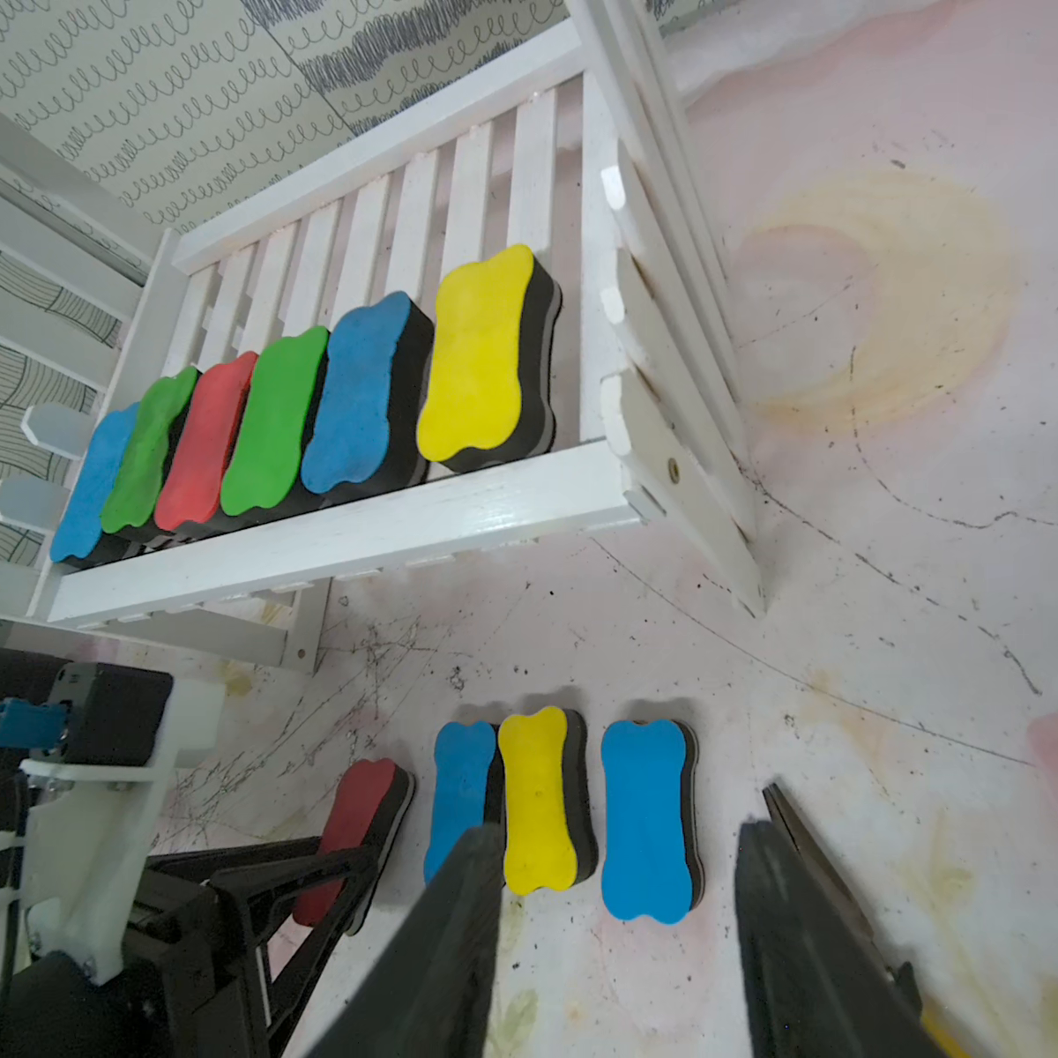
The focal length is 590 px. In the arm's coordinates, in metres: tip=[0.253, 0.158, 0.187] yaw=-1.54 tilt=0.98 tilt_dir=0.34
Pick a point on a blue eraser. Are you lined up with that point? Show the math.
Blue eraser: at (651, 868)
Going straight down, the gripper lands at: (792, 837)
Offset right in the picture ≈ -0.053 m
Offset up in the picture ≈ -0.010 m
Picture right, in the arm's axes = (cos(yaw), sin(yaw)) = (cos(-1.54), sin(-1.54)) = (0.031, -1.000)
Picture up, in the arm's axes = (-sin(yaw), cos(yaw)) = (1.000, 0.031)
Move = offset right × picture right + offset up × picture up = -0.053 × (0.031, -1.000) + (-0.010) × (1.000, 0.031) = (-0.012, 0.053) m
Goal = tip + move = (0.253, 0.158) + (-0.012, 0.053) = (0.241, 0.211) m
Distance to move = √((-0.012)² + 0.053²) = 0.054 m
Lined up (within 0.02 m)? 0.054 ≥ 0.02, so no
